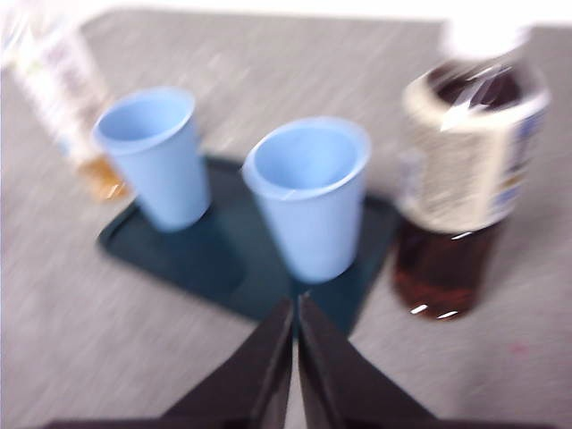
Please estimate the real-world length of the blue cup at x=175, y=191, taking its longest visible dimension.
12.5 cm.
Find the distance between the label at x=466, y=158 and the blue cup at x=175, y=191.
25.1 cm.
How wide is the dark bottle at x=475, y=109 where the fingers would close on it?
6.5 cm.
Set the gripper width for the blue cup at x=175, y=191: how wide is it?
7.2 cm.
